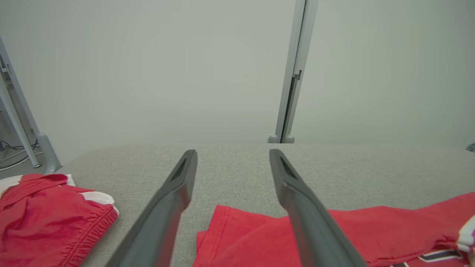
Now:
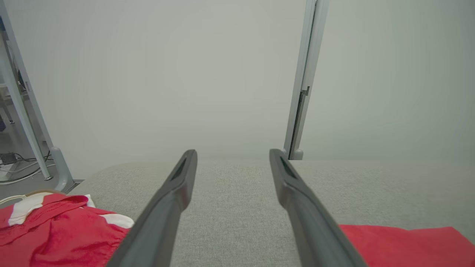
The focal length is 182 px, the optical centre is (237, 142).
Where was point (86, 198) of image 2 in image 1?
[65, 177]
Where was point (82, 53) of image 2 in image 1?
[64, 33]
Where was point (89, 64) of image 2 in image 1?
[73, 45]
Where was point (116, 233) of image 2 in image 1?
[92, 208]
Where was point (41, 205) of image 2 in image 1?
[17, 183]
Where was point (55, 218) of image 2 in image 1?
[31, 196]
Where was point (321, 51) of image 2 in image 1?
[314, 33]
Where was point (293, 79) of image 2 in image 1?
[285, 62]
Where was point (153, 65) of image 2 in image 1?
[140, 46]
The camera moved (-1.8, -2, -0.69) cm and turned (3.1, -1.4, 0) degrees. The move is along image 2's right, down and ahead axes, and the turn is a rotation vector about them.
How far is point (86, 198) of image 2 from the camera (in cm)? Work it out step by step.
Same point in image 1: (65, 177)
Lens distortion: too large to triangulate
Depth ≈ 27.1 cm
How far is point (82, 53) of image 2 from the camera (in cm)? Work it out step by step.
Same point in image 1: (64, 33)
Lens distortion: too large to triangulate
Depth ≈ 59.2 cm
